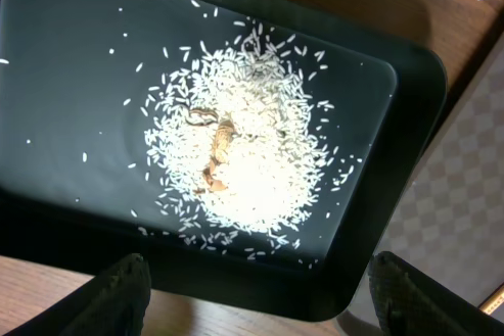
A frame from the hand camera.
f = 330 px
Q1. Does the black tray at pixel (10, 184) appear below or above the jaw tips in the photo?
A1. In the photo, the black tray at pixel (10, 184) is above the jaw tips.

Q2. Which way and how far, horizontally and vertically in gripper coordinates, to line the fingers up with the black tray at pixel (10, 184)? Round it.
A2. Shift 17 cm to the left and 5 cm down.

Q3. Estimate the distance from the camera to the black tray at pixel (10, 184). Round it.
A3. I'd estimate 23 cm.

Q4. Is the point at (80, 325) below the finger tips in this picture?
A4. Yes.

